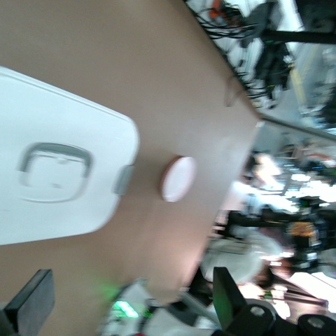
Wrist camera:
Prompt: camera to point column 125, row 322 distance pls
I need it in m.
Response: Its depth is about 1.084 meters.

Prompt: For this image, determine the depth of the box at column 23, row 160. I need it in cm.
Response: Estimated at 36.2 centimeters.

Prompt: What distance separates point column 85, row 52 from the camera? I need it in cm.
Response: Its depth is about 54.1 centimeters.

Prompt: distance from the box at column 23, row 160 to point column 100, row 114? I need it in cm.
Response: They're about 13.9 centimeters apart.

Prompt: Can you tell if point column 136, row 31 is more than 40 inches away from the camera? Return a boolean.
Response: False

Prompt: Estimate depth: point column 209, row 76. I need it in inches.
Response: Approximately 37.7 inches.

